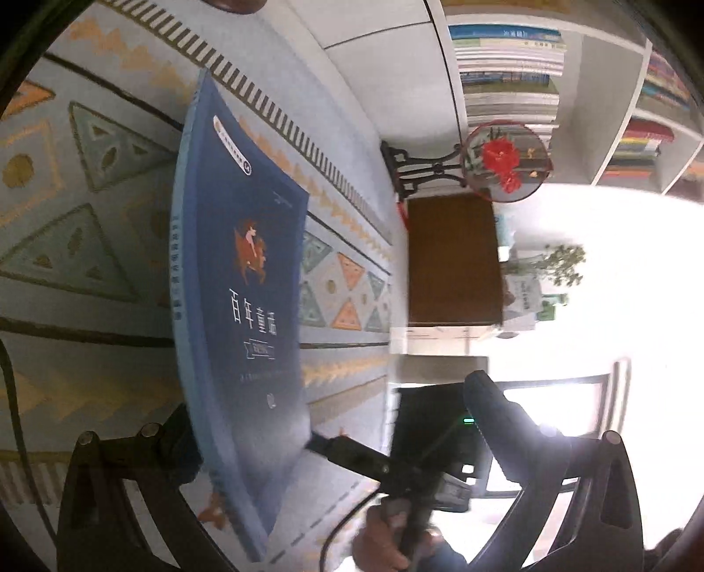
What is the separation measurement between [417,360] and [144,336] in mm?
541

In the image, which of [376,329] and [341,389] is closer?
[341,389]

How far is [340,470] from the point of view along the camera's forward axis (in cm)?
30.7

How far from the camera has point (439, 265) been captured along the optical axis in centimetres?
67.2

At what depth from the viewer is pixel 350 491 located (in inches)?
12.95

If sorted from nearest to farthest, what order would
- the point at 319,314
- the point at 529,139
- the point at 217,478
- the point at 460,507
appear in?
the point at 217,478 → the point at 460,507 → the point at 319,314 → the point at 529,139

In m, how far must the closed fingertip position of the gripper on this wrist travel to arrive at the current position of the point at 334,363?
0.18

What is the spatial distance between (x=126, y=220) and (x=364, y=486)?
485 millimetres

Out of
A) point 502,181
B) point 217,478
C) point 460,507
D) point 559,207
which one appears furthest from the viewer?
point 559,207

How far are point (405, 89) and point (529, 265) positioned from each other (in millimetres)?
979

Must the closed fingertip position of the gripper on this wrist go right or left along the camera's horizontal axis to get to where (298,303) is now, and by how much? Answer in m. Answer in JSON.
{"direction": "left", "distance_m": 0.044}

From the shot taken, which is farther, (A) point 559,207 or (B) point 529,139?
(A) point 559,207

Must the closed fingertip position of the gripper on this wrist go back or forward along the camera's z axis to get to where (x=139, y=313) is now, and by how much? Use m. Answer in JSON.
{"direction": "back", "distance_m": 0.022}

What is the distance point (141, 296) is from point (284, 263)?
0.12 m

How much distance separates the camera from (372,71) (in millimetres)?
335

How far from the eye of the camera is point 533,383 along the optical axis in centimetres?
152.8

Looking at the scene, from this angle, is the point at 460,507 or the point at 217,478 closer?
the point at 217,478

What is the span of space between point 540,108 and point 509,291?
0.78 metres

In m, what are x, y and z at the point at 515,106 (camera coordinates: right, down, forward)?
(0.349, -0.389, 0.382)

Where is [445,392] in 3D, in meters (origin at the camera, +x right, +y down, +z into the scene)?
(0.094, 0.096, 0.238)

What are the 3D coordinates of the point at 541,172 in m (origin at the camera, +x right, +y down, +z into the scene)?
(0.423, -0.266, 0.438)

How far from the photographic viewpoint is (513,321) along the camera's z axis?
3.726 feet

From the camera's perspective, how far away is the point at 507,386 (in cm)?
161.2

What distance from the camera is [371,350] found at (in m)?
0.41

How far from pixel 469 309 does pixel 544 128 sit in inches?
19.44

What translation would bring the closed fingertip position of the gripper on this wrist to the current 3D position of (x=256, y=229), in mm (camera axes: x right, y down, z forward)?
(-60, -76, 35)

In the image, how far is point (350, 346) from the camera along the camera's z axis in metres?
0.35
